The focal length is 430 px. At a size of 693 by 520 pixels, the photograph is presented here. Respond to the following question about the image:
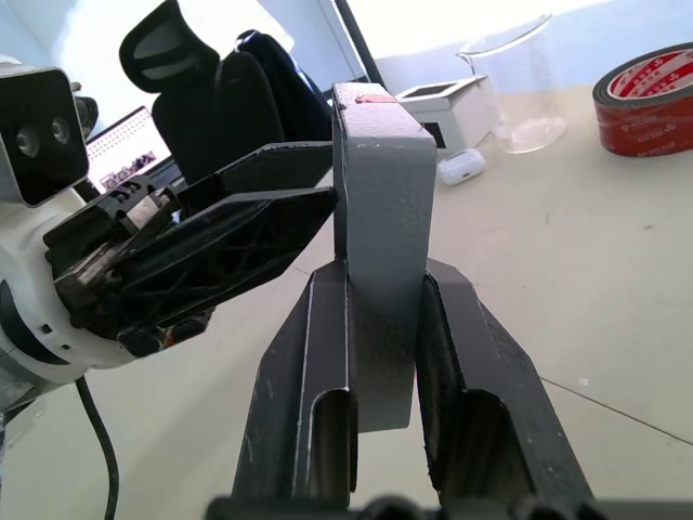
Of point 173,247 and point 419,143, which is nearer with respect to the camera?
point 419,143

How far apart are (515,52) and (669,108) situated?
0.515 ft

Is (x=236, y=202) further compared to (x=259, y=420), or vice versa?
(x=236, y=202)

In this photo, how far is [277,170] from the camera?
17.0 cm

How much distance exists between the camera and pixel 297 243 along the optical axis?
0.117m

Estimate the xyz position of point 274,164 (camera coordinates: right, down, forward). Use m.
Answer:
(-0.029, -0.037, 0.169)

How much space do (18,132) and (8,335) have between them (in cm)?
6.7

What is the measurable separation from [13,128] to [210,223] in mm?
67

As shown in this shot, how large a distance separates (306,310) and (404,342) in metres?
0.024

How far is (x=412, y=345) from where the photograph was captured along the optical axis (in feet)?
0.291

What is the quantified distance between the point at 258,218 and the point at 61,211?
0.076 m

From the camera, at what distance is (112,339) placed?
14.2cm

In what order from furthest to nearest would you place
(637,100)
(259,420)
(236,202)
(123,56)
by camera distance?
(123,56) > (637,100) > (236,202) > (259,420)

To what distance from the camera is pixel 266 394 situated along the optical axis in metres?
0.062

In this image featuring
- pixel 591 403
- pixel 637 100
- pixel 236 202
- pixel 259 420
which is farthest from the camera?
pixel 637 100

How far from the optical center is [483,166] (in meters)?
0.541

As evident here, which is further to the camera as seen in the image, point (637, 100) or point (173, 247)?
point (637, 100)

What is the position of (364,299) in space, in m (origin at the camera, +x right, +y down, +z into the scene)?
(0.003, 0.008, 0.084)

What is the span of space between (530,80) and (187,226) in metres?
0.455

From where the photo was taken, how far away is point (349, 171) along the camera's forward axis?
0.077 meters

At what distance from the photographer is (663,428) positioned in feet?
0.753

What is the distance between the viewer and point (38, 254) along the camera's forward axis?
129 mm

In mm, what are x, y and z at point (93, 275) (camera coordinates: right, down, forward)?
(-77, 6, 128)
